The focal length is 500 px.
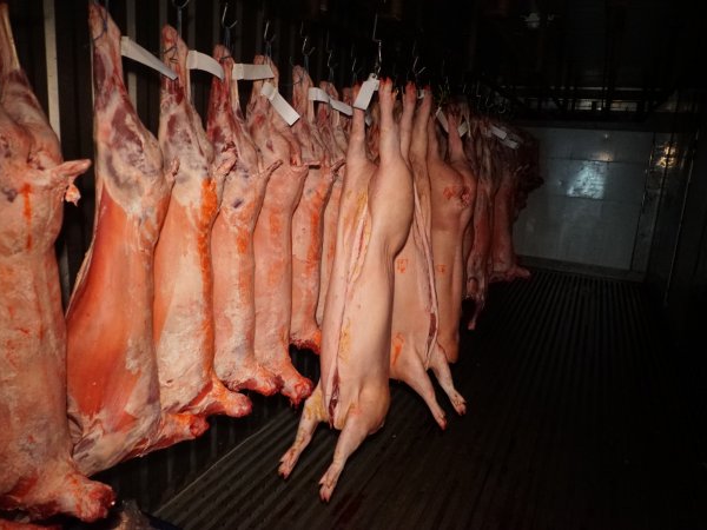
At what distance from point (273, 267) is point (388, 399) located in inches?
29.3

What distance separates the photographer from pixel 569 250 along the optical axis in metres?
6.96

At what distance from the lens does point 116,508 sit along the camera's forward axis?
6.30ft

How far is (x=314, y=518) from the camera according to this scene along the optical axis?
2.24 metres

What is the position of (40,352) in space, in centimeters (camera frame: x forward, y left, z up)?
(125, 78, -22)

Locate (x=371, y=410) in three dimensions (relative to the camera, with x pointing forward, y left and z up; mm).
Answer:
(2067, -74, -597)

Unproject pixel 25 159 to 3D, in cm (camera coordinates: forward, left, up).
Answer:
(114, 74, 24)

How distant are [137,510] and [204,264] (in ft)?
3.41

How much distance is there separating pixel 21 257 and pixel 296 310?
1.26 meters

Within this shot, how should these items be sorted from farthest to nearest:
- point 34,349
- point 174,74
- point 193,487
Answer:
point 193,487
point 174,74
point 34,349

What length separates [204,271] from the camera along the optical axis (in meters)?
1.64

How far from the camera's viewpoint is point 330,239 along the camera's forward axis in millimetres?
2368

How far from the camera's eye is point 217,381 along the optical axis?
176cm

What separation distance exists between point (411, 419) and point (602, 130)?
207 inches

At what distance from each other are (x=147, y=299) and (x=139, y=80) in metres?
0.91

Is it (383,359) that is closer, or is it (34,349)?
(34,349)

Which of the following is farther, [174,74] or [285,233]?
[285,233]

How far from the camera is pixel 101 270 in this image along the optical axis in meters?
1.41

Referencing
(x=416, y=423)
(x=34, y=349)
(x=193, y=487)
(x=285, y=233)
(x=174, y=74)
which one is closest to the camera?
(x=34, y=349)

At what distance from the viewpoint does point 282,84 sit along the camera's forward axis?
2.74 meters

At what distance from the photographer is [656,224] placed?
6356mm

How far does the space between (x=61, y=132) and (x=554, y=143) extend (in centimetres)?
647

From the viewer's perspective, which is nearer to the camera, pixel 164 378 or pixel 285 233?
pixel 164 378
